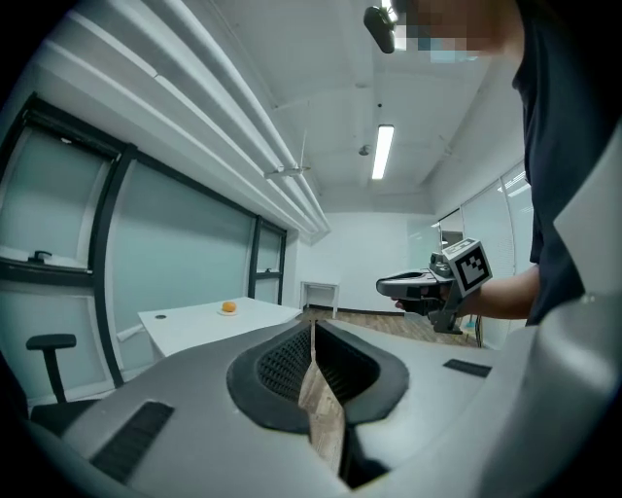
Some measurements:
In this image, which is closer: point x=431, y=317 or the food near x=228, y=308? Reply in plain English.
Checking point x=431, y=317 against the food near x=228, y=308, the one with less depth is point x=431, y=317.
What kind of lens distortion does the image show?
wide-angle fisheye distortion
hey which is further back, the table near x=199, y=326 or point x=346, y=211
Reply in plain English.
Of the table near x=199, y=326 and point x=346, y=211, the more remote from the camera is point x=346, y=211.
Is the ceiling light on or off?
on
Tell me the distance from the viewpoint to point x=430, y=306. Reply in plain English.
The depth of point x=430, y=306 is 0.22 metres.
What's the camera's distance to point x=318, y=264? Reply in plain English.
As far as I can tell, point x=318, y=264 is 3.73 metres from the camera.
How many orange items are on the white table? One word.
One
